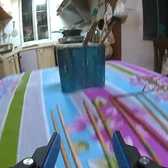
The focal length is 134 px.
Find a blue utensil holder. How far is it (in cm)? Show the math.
Pixel: (82, 68)
Opposite edges: (58, 69), (105, 63)
Size in pixels = √((105 - 58)² + (69 - 63)²) = 47 px
True size ≈ 14.0 cm
Distance = focal length × true size / size in pixels = 134 × 14.0 / 47 = 39.9 cm
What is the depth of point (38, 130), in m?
0.25
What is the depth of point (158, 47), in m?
1.59
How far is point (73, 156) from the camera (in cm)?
19.0
